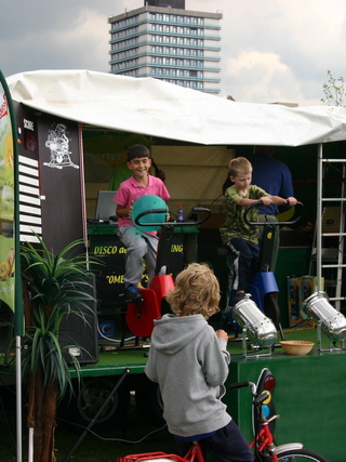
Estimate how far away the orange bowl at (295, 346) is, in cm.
568.0
